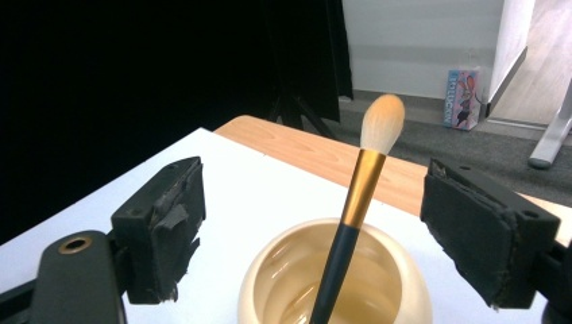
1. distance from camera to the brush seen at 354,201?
0.165m
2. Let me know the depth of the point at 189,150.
0.514m
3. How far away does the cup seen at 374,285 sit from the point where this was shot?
0.188m
